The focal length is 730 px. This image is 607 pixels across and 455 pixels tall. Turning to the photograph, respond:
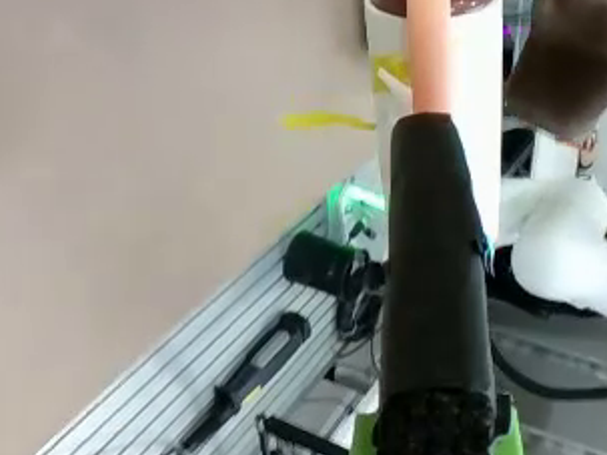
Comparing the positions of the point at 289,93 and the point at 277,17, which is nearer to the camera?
the point at 277,17

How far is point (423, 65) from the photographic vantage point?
0.589 ft

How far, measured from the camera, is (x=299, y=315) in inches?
41.75

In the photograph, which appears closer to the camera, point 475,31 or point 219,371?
point 475,31

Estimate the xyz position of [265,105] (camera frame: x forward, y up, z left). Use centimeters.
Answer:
(63.5, 10.7, 3.4)

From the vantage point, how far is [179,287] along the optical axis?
1.973 ft

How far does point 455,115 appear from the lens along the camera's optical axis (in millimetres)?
194

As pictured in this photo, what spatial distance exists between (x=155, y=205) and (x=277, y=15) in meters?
0.20

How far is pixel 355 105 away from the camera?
78.3 centimetres

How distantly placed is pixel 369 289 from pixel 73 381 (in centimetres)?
68.4

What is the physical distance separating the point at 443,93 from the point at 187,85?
0.39 meters

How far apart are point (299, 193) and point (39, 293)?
329 millimetres

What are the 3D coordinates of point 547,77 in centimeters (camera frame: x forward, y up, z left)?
(58.8, 12.9, -20.7)

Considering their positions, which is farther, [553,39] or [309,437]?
[309,437]

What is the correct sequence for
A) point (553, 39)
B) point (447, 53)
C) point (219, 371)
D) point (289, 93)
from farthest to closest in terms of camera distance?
point (219, 371), point (289, 93), point (553, 39), point (447, 53)

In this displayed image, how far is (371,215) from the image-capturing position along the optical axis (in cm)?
110.2

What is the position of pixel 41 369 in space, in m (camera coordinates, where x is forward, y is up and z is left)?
(0.483, -0.099, 0.185)

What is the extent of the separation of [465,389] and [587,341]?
399.0 cm

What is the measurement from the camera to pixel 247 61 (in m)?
0.59

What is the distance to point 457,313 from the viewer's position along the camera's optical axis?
122 mm

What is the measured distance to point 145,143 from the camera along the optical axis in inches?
20.38

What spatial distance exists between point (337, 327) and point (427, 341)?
1107 mm

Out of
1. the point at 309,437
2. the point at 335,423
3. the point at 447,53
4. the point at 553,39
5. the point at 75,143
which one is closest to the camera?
the point at 447,53
